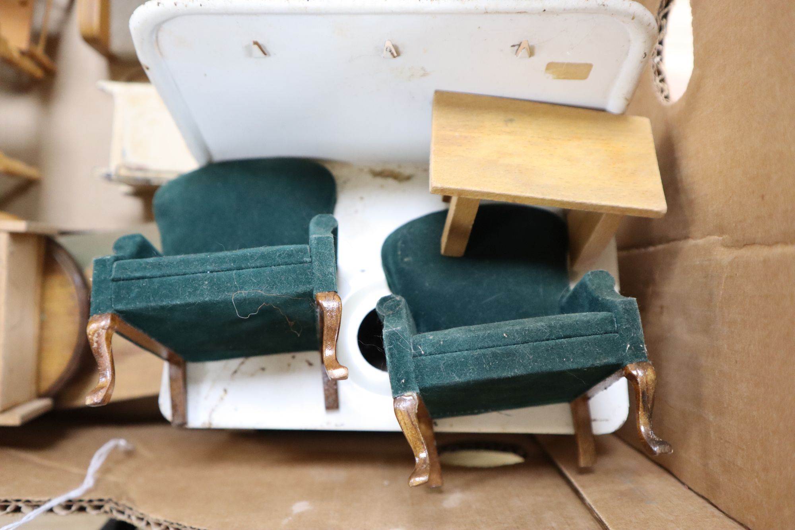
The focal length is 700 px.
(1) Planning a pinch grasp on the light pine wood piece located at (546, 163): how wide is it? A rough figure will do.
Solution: 7cm
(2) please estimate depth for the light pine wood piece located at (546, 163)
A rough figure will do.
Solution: 20cm
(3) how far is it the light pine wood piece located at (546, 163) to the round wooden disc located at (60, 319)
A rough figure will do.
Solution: 20cm
